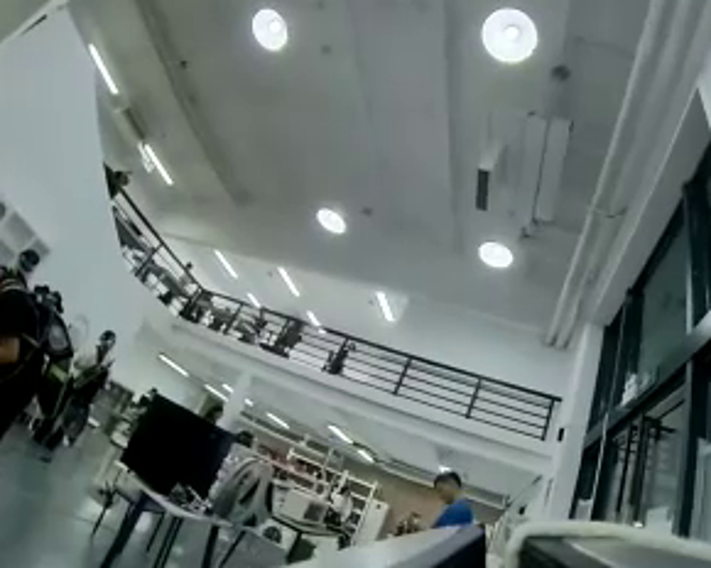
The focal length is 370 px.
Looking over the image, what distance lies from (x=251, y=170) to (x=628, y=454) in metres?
8.976

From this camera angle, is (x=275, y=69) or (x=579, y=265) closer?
(x=579, y=265)

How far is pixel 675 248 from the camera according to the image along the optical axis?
302.4 cm

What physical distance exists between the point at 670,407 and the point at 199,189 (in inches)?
437.80

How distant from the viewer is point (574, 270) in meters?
4.881

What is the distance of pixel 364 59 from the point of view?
219.62 inches

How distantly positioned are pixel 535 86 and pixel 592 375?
4.268m

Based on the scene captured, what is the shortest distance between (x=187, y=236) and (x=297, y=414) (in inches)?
212.33

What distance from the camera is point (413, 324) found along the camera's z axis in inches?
324.52

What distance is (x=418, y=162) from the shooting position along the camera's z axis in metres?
6.483

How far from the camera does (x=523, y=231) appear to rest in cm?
569.0

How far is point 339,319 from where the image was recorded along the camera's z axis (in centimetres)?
956.2

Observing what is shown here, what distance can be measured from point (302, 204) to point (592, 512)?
26.865 feet

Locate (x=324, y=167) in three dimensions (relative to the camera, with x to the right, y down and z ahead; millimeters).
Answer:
(-659, -2300, 7710)

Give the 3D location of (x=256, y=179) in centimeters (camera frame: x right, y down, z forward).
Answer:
(-233.5, -239.2, 907.9)

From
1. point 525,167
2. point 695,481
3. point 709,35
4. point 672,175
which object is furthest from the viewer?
point 525,167

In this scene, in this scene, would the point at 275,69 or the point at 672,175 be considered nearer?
the point at 672,175

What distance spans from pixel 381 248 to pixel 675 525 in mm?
7565

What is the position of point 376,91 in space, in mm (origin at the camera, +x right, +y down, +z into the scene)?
(189, -3062, 5887)

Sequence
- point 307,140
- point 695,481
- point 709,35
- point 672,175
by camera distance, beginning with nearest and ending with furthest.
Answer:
point 695,481
point 709,35
point 672,175
point 307,140

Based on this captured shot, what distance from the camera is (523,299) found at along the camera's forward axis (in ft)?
22.962

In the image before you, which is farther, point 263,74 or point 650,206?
point 263,74

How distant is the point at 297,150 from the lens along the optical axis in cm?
774.4
